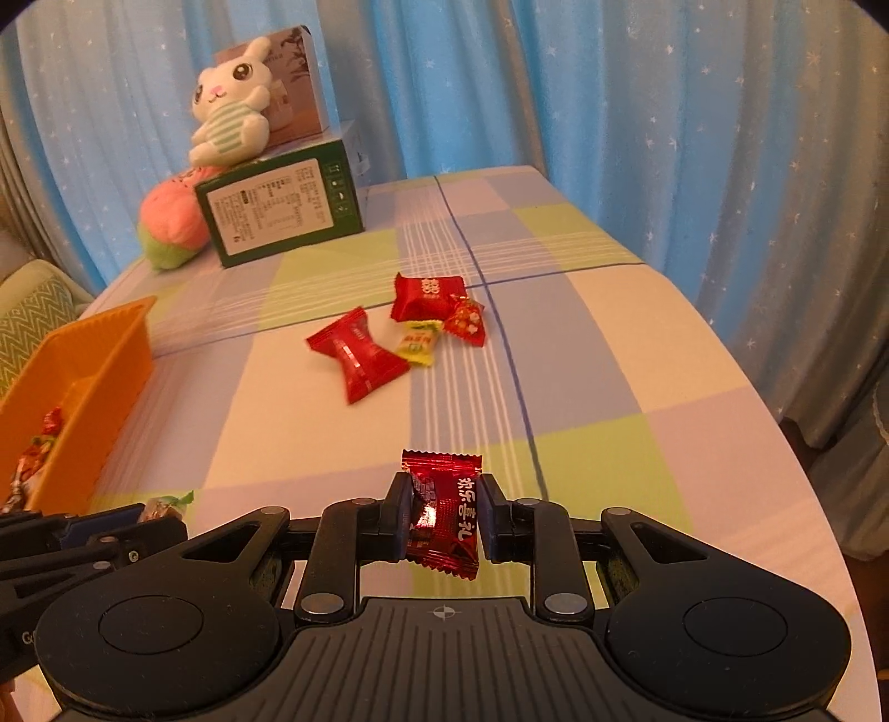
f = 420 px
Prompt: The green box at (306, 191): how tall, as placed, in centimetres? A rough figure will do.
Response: 13 cm

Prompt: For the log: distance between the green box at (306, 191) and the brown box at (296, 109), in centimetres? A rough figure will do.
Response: 18 cm

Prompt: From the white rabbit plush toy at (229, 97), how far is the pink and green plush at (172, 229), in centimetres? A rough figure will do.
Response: 20 cm

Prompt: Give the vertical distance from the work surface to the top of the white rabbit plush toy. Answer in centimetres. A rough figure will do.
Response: 27 cm

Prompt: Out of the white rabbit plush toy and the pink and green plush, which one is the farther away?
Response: the pink and green plush

